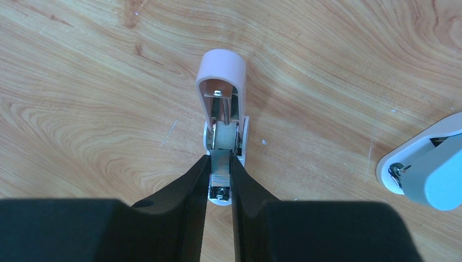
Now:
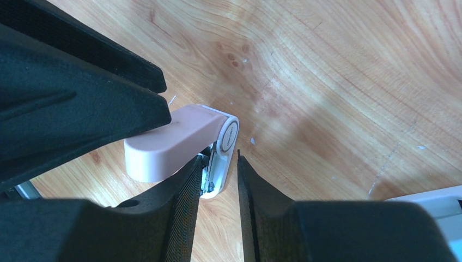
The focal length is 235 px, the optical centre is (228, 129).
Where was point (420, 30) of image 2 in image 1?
[368, 30]
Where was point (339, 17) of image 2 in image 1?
[312, 28]
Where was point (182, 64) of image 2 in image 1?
[179, 88]
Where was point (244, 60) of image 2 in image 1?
hidden
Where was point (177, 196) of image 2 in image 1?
on the gripper
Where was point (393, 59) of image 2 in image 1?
[357, 52]
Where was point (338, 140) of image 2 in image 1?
[335, 121]
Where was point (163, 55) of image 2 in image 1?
[157, 84]
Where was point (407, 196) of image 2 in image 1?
[395, 150]
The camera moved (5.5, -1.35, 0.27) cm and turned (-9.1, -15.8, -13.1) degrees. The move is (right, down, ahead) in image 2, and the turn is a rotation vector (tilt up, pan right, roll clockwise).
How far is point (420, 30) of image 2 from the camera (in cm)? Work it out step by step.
Match in image 1: (368, 30)
Lens distortion: small
With the camera's turn undone = (368, 30) rotated by (9.1, 15.8, 13.1) degrees = (530, 4)
Parallax in x = 530 − 420 = 110 px
Pixels from centre = 530 − 228 = 302 px
Depth = (focal length × move right − pixels from centre × move ahead) ÷ parallax = (235 × 5.5 − 302 × 0.27) ÷ 110 = (1292.5 − 81.54) ÷ 110 = 1210.96 ÷ 110 = 11.0 cm
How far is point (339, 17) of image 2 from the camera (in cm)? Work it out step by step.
Match in image 1: (312, 28)
Lens distortion: small
With the camera's turn undone = (312, 28) rotated by (9.1, 15.8, 13.1) degrees = (441, -6)
Parallax in x = 441 − 339 = 102 px
Pixels from centre = 441 − 228 = 213 px
Depth = (focal length × move right − pixels from centre × move ahead) ÷ parallax = (235 × 5.5 − 213 × 0.27) ÷ 102 = (1292.5 − 57.51) ÷ 102 = 1234.99 ÷ 102 = 12.1 cm
